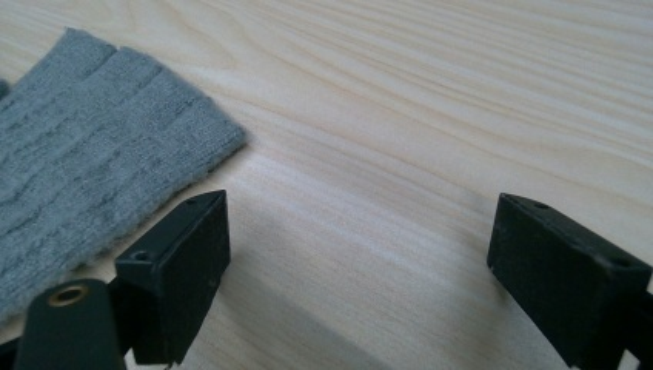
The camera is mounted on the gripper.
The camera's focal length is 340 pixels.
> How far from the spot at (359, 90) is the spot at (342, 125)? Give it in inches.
0.8 inches
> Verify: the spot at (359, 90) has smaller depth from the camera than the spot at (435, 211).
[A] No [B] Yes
A
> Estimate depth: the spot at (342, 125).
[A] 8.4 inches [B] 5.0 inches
B
